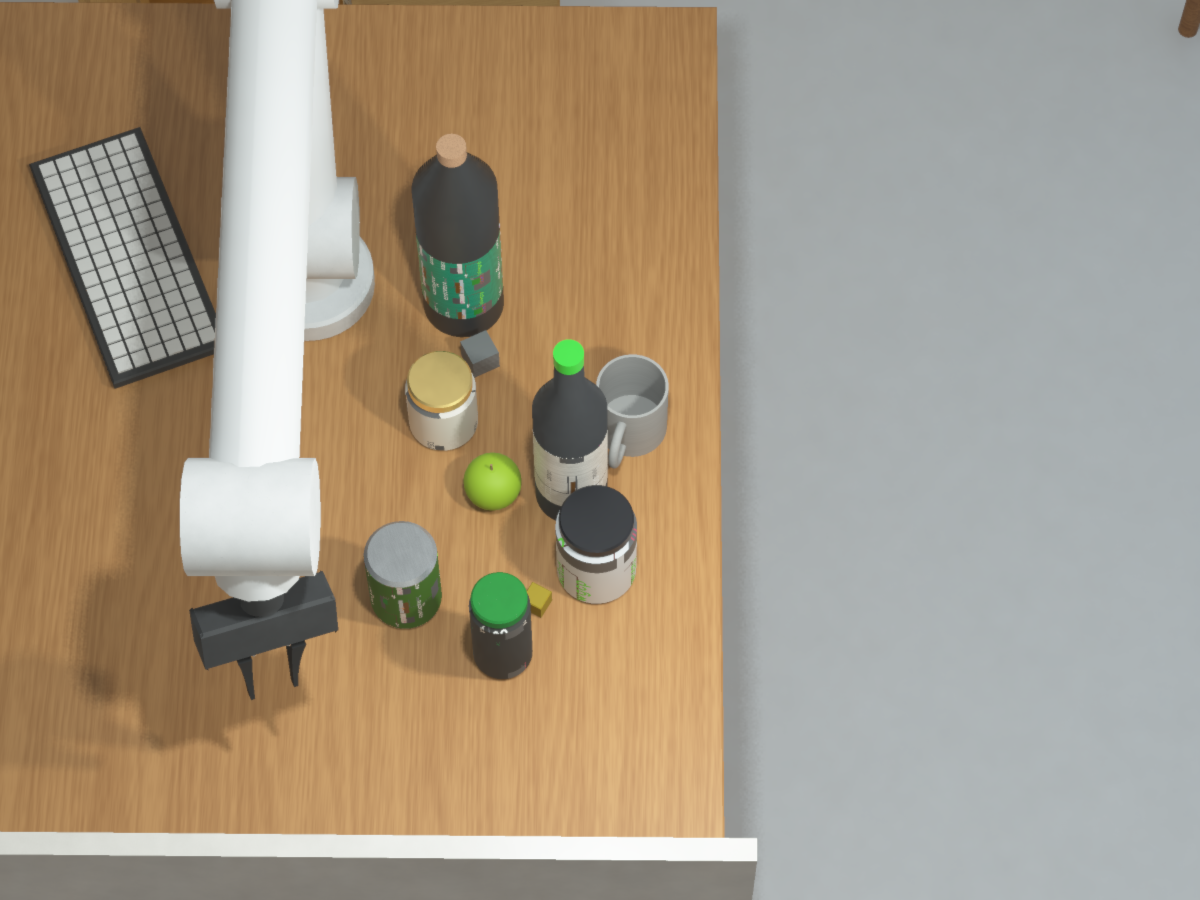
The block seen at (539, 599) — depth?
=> 3.18 m
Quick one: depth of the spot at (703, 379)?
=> 3.32 m
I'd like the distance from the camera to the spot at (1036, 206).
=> 4.34 m
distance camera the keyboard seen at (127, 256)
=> 3.38 m
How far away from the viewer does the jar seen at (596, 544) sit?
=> 3.10 m
